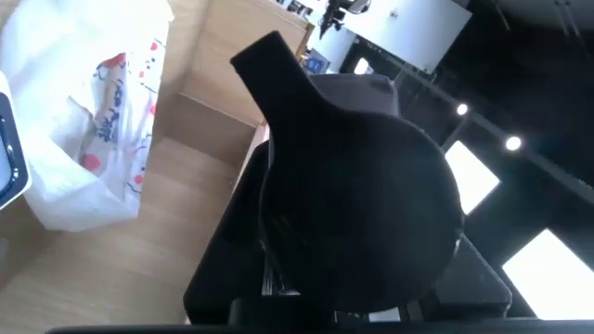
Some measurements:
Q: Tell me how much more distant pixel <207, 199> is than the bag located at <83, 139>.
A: 303 mm
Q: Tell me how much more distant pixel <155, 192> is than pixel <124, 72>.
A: 265 mm
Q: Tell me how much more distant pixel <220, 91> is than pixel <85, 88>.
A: 453 mm
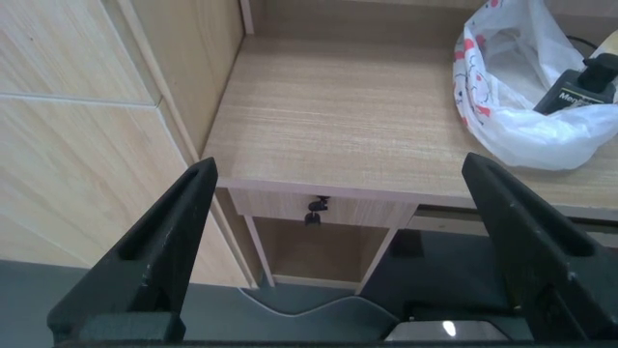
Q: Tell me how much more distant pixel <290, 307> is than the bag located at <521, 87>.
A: 459 mm
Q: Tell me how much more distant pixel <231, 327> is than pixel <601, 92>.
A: 564 mm
